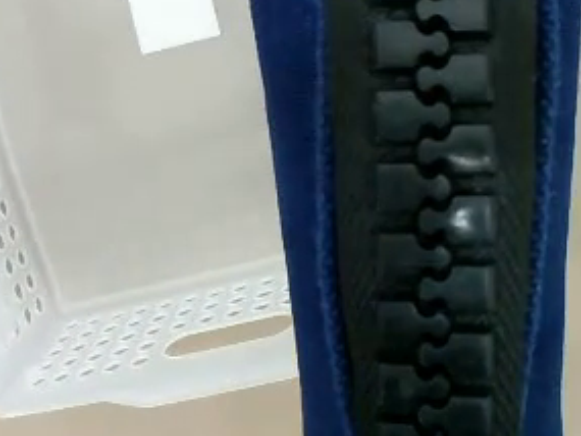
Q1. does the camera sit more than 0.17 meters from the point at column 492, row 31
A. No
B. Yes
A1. A. No

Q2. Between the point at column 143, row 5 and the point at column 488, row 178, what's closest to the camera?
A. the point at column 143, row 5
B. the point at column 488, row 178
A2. B. the point at column 488, row 178

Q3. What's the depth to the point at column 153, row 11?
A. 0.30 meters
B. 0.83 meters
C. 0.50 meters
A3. A. 0.30 meters

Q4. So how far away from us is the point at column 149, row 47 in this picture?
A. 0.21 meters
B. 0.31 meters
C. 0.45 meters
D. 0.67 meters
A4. B. 0.31 meters

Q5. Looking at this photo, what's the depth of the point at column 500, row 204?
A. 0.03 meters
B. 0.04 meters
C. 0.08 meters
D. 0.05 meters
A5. C. 0.08 meters

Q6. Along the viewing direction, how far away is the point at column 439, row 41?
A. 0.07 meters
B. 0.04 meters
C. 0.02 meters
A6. A. 0.07 meters

